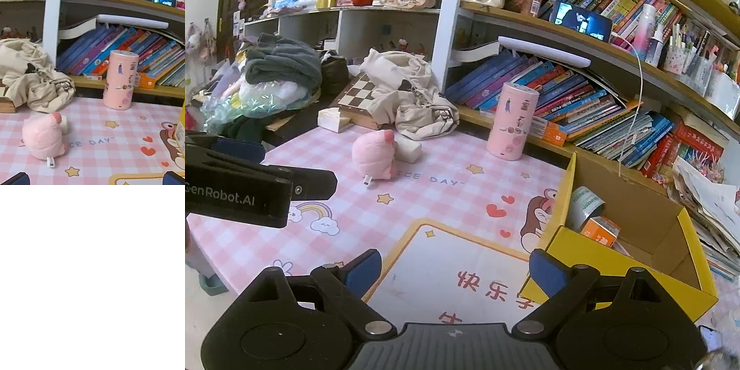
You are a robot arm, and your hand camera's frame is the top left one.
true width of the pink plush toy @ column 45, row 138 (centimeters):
7.7
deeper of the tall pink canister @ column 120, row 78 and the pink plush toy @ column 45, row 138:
tall pink canister
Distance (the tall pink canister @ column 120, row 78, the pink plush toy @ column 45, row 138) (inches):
12.0
